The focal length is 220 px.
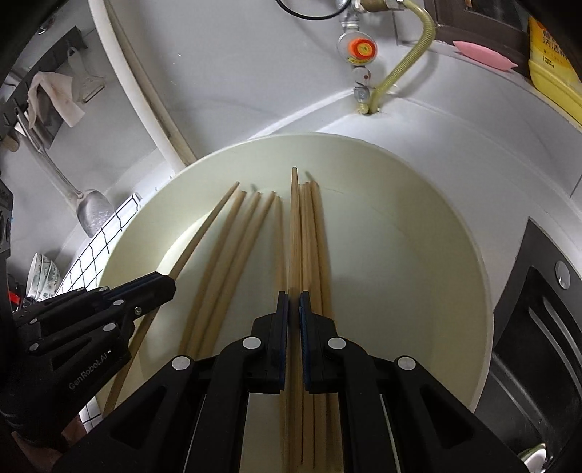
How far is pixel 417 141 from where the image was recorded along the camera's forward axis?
0.855 feet

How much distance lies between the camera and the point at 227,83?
20.5 cm

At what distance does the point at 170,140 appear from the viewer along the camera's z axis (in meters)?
0.199

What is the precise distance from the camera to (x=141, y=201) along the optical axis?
32.1cm

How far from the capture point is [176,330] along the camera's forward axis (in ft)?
0.556

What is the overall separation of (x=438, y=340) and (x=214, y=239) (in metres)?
0.207

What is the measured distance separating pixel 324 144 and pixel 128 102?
1.429 feet

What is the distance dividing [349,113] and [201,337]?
388 millimetres

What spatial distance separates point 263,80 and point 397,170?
21.5 cm

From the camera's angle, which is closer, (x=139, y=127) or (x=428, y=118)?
(x=428, y=118)

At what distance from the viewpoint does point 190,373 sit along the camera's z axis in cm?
6.0

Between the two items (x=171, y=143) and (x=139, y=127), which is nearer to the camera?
(x=171, y=143)

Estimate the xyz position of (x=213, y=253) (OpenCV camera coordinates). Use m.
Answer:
(-0.073, 0.005, 0.199)

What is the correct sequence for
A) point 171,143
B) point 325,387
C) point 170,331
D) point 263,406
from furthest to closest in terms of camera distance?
point 171,143, point 170,331, point 263,406, point 325,387

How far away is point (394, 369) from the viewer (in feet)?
0.207

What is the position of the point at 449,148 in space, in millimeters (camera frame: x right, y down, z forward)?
(227, -144, 240)

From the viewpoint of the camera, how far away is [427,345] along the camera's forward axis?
4.60 inches

